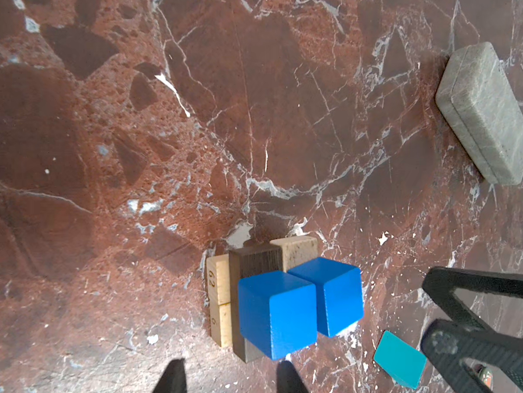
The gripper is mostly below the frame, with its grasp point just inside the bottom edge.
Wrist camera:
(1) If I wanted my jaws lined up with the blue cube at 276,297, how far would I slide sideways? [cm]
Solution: 2.1 cm to the right, more or less.
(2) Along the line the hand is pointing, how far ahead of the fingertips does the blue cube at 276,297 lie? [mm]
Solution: Close to 46 mm.
